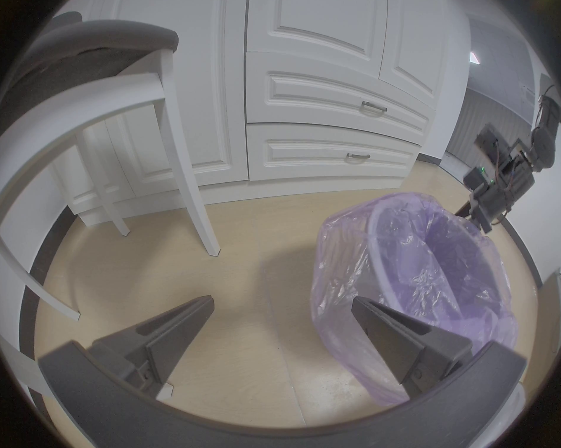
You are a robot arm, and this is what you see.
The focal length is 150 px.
**Question:** distance point [157, 207] and point [387, 121]
(Unit: centimetres) Format: JSON
**Answer:** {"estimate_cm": 88.2}

**Question:** Which is further off, point [298, 317] or point [295, 177]? Format: JSON
**Answer:** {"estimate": "point [295, 177]"}

**Question:** Could you check if point [238, 236] is closer to the camera than 20cm? Format: JSON
**Answer:** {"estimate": false}

**Question:** how about point [157, 207], is it farther than 30cm from the camera
Format: JSON
**Answer:** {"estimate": true}

**Question:** Is point [271, 176] more distant from the camera than 30cm? Format: JSON
**Answer:** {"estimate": true}

**Question:** What's the depth of point [288, 177] in this frame (centimetres)? Format: JSON
**Answer:** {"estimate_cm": 51.1}

